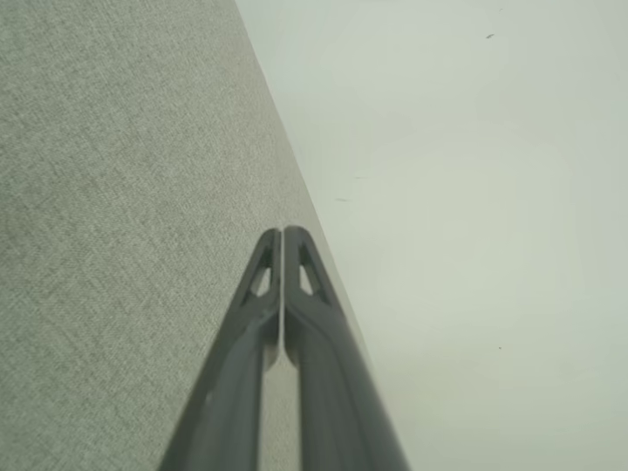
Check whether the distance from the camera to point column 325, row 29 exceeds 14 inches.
Yes
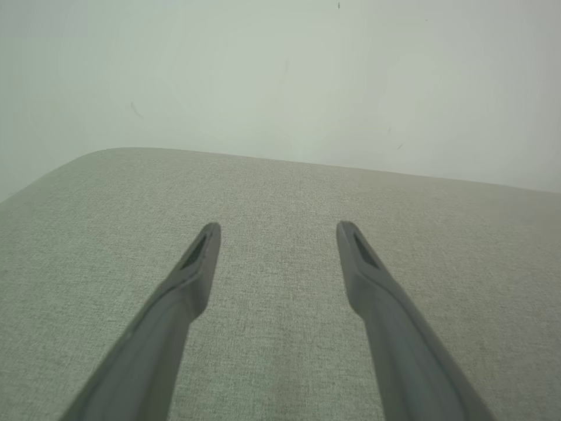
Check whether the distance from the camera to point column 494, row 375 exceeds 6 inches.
Yes
